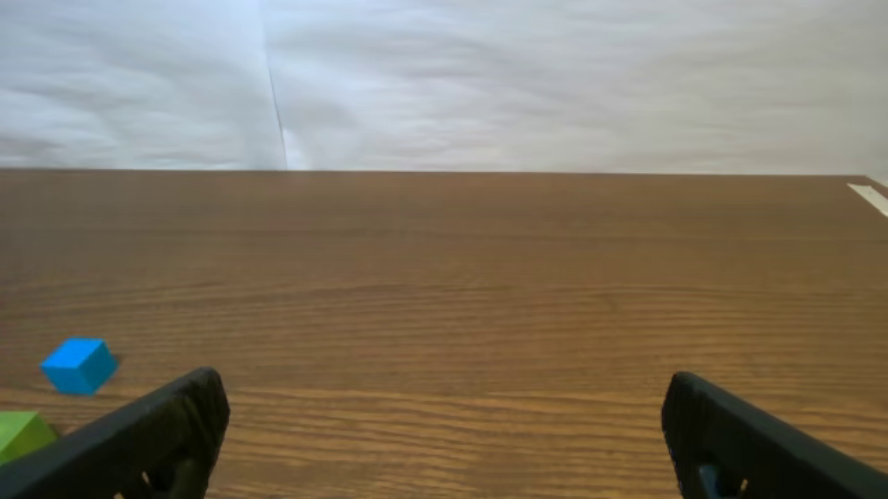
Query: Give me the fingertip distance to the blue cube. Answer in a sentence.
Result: The fingertips are 0.317 meters from the blue cube.
